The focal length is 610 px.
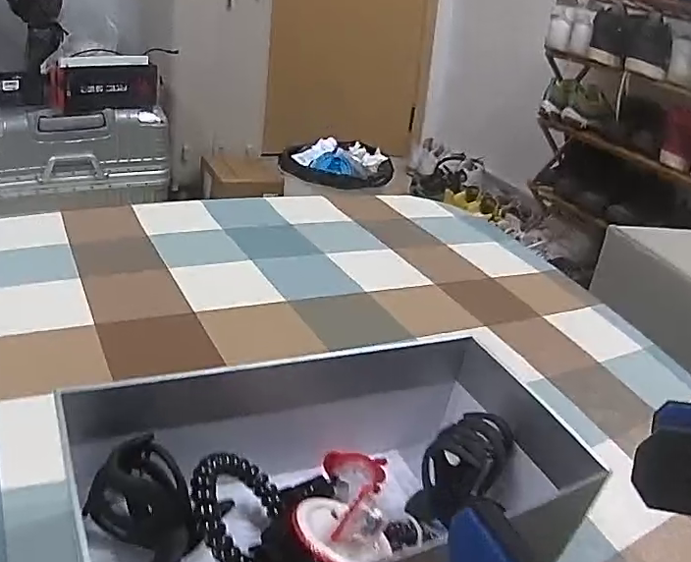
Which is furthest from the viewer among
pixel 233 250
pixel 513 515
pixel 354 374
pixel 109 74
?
pixel 109 74

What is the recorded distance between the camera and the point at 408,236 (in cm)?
55.3

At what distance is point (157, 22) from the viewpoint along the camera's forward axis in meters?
1.565

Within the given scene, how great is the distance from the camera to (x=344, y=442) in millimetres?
258

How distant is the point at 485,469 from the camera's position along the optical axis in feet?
0.726

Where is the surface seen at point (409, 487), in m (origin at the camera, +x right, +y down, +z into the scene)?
(0.032, 0.092, 0.265)

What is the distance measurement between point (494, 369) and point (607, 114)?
1.528m

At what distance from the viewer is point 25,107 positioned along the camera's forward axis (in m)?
1.279

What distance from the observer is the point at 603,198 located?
1.578 meters

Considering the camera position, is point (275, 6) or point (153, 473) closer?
point (153, 473)

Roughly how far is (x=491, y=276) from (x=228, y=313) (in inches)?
9.33

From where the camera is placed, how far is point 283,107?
7.277 ft

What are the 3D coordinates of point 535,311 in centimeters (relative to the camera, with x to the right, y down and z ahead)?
(15.0, 2.1, 45.8)

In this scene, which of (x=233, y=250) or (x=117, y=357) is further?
(x=233, y=250)

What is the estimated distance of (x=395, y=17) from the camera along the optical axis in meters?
2.274

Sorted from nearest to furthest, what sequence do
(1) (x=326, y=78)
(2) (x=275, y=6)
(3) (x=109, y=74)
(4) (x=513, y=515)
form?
1. (4) (x=513, y=515)
2. (3) (x=109, y=74)
3. (2) (x=275, y=6)
4. (1) (x=326, y=78)

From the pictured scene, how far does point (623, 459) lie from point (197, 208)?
0.402 meters

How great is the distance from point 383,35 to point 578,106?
38.93 inches

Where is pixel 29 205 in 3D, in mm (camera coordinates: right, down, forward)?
(-726, -190, 1272)

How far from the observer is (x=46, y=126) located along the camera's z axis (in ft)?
4.030

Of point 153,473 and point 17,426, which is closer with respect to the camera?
point 153,473

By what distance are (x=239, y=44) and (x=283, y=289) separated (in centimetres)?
132.0

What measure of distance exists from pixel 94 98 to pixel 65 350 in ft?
3.752
